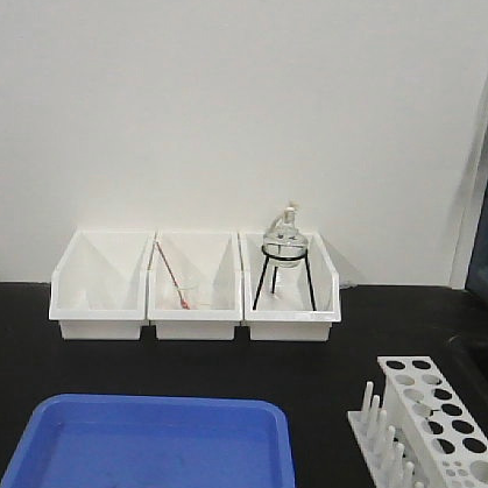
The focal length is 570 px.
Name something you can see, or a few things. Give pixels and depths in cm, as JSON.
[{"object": "glass flask on tripod", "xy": [285, 245], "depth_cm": 100.5}, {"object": "blue plastic tray", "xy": [84, 457], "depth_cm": 72.6}, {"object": "red glass thermometer", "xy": [182, 299], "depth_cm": 104.6}]
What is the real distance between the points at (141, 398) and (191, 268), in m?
0.396
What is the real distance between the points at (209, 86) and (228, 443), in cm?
59.8
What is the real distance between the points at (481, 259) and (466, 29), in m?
0.411
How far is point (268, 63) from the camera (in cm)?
97.7
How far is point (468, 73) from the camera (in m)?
0.982
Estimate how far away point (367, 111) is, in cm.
101.1
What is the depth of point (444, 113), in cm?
101.4
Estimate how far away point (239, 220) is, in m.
1.096
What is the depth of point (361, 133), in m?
1.026
